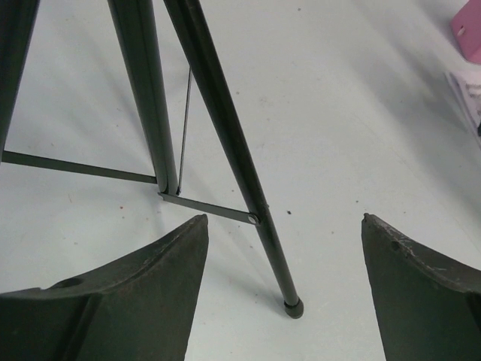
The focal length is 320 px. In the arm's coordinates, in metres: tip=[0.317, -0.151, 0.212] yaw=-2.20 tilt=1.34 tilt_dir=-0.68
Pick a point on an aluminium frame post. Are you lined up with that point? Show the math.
Aluminium frame post: pixel (13, 18)
Where the gripper would land if lowered straight down: (241, 288)
Error right in the image ≈ -0.128 m
Error up in the image ≈ 0.079 m
Image right, in the arm's axes = (cos(yaw), sin(yaw)) = (cos(-2.20), sin(-2.20)) = (-0.589, -0.808)
Image up, in the arm's axes = (-sin(yaw), cos(yaw)) = (0.808, -0.589)
Move = error right · image right + error up · image up = -0.128 · (-0.589, -0.808) + 0.079 · (0.808, -0.589) = (0.139, 0.057) m
Goal = tip + move = (0.317, -0.151) + (0.139, 0.057) = (0.456, -0.094) m
Distance to move = √(0.139² + 0.057²) = 0.150 m
Lined up (within 0.02 m)? 0.150 ≥ 0.02, so no
